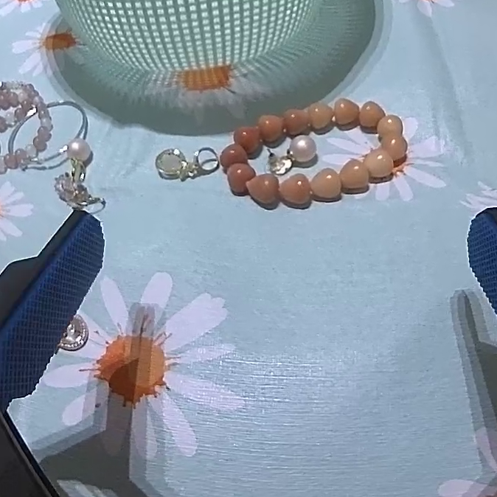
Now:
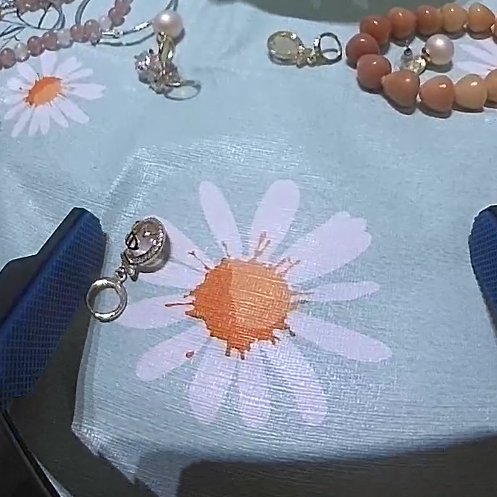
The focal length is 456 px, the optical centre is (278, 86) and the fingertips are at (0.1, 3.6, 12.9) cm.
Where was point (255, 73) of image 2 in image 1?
[147, 188]
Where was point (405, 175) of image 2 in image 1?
[262, 263]
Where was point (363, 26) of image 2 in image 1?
[236, 137]
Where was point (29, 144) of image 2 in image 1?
out of view
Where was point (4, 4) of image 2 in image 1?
out of view
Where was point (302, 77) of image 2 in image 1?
[184, 188]
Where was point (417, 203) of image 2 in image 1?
[272, 284]
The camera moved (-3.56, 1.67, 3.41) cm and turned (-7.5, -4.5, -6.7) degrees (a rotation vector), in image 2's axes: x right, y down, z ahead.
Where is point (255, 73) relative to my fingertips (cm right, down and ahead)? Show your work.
In image 1: (147, 188)
Lens distortion: too large to triangulate
Depth by eye: about 15.2 cm
Right of the camera = (x - centre x) * depth / focal length = (255 - 278) * 15.2 / 456 = -0.8 cm
Down from the camera = (y - centre y) * depth / focal length = (73 - 86) * 15.2 / 456 = -0.4 cm
From the fingertips = (right, down, depth) - fingertips = (-0.8, -0.4, 15.2) - (0.1, 3.6, 12.9) = (-0.9, -4.0, 2.3) cm
If I closed now, would that point be between the fingertips? no
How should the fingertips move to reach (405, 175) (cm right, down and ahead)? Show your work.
In image 1: (262, 263)
Lens distortion: small
With the camera's turn undone = (262, 263) rotated by (7.5, 4.5, 6.7) degrees = (281, 196)
Shift in x = 281 - 405 = -124 px
Pixels from centre = 281 - 278 = 3 px
Depth = (focal length * move right - pixels from centre * move ahead) / shift = (456 * (-3.56) - 3 * 3.41) / (-124) = (-1623.36 - 10.23) / (-124) = -1633.59 / (-124) = 13.2 cm
Right of the camera: about 3.8 cm
Down from the camera: about 2.7 cm
From the fingertips = (right, down, depth) - fingertips = (3.8, 2.7, 13.2) - (0.1, 3.6, 12.9) = (3.7, -0.9, 0.3) cm
If I closed now, would that point be between the fingertips? maybe
